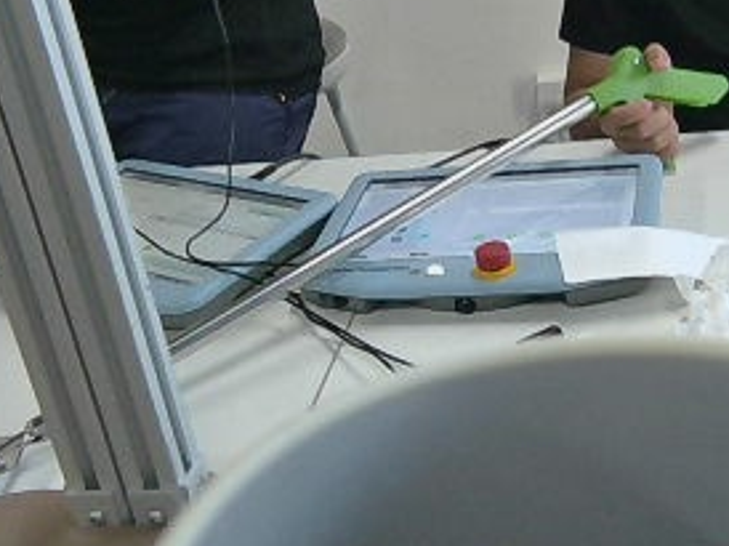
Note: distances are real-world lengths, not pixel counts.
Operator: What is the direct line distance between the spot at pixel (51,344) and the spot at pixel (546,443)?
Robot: 48.4 cm
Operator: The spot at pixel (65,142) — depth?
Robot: 54.3 cm
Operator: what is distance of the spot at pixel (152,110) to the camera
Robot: 154.7 cm
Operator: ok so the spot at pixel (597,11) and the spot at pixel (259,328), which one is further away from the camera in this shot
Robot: the spot at pixel (597,11)
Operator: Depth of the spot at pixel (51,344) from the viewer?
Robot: 60.0 cm
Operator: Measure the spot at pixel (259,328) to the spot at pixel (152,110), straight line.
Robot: 60.5 cm
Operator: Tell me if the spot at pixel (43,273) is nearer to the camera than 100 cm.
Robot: yes
